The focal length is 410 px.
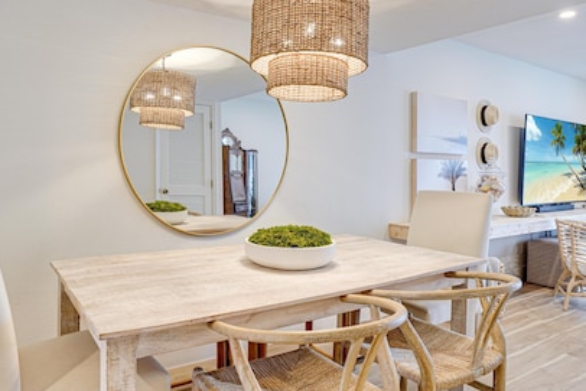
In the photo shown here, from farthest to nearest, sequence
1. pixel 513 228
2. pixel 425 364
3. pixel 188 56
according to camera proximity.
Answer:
pixel 513 228 → pixel 188 56 → pixel 425 364

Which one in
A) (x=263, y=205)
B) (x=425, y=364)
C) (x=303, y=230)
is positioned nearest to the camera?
(x=425, y=364)

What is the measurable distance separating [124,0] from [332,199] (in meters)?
1.93

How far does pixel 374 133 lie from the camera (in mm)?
3405

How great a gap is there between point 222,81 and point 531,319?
313 cm

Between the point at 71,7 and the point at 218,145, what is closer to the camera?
the point at 71,7

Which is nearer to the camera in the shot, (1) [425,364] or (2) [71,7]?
(1) [425,364]

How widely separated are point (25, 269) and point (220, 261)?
39.2 inches

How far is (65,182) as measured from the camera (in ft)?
6.52

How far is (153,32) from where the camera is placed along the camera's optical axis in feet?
7.27

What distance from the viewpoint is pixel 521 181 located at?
498cm

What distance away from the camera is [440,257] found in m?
2.06

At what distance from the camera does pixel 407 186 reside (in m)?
3.71

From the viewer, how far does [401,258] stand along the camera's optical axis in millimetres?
2004

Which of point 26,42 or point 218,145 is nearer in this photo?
point 26,42

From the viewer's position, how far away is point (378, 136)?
3.44 metres

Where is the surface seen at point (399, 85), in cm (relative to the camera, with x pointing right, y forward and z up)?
(87, 359, 94)

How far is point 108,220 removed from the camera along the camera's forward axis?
2.13 metres

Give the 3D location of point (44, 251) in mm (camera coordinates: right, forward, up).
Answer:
(-1255, 1951, -284)

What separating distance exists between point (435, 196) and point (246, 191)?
45.8 inches

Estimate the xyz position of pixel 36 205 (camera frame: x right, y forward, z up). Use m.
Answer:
(-1.28, 1.91, -0.05)

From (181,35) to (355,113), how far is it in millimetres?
1495

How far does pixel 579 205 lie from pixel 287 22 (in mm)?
5882
